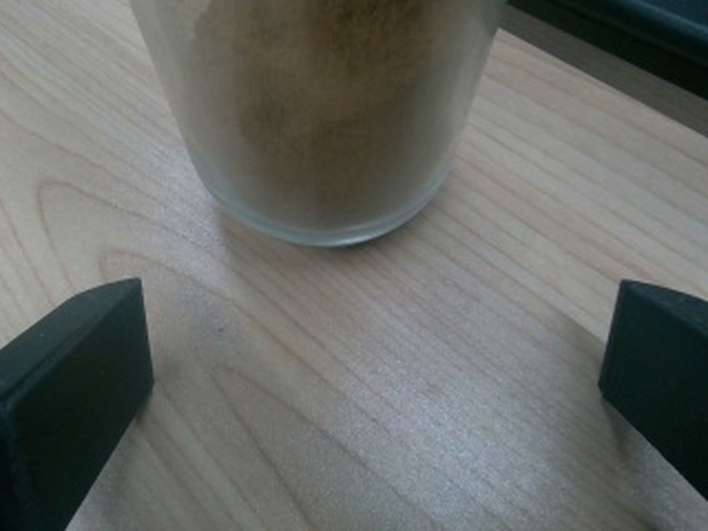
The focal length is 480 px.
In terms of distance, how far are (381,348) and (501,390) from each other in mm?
21

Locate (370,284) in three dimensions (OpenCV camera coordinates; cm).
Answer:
(0.3, 0.3, 8.8)

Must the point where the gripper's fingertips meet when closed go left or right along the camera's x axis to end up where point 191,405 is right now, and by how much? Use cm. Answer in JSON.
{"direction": "left", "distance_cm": 3.0}

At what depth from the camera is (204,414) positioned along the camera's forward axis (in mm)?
76

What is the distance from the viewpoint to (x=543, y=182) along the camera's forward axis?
0.330ft

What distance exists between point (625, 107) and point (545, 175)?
0.03m

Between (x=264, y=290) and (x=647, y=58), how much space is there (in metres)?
0.10

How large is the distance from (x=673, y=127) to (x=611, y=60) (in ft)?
0.07

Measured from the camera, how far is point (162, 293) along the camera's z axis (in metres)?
0.09

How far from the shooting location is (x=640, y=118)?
0.359ft

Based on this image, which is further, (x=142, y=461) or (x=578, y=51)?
(x=578, y=51)

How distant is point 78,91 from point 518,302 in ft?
0.35

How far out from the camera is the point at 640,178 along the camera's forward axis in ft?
0.33

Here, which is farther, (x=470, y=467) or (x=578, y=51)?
(x=578, y=51)

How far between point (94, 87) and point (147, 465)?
8.6 centimetres

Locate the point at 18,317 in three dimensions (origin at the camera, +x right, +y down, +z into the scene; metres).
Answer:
(-0.060, 0.009, 0.082)

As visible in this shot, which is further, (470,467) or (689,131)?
(689,131)

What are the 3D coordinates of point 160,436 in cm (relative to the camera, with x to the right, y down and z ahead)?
(-3.1, 2.7, 7.4)

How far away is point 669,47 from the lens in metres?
0.11

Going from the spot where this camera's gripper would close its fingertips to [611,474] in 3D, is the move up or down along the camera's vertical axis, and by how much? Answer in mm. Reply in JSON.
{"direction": "down", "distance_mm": 26}

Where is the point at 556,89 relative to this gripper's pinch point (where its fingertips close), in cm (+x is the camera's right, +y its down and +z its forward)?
(4.3, -4.7, 0.0)

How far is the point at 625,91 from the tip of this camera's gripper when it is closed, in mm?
75

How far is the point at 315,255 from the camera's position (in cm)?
9.0

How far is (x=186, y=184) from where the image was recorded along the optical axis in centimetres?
9.7

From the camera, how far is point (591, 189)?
100 millimetres
